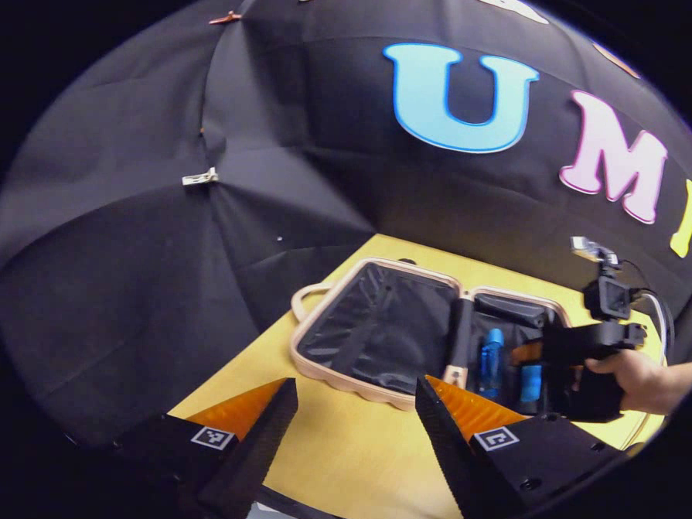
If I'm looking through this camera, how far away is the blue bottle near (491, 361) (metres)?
The z-distance from the camera to the blue bottle near (491, 361) is 0.320 m.
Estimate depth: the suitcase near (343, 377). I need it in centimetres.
The z-distance from the camera to the suitcase near (343, 377) is 29.4 cm.
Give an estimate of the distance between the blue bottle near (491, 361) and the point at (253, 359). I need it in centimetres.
The blue bottle near (491, 361) and the point at (253, 359) are 39.2 cm apart.
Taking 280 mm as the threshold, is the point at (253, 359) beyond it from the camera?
Yes
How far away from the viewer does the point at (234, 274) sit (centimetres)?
Looking through the camera, the point at (234, 274) is about 61.8 cm away.
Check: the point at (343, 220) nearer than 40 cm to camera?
No
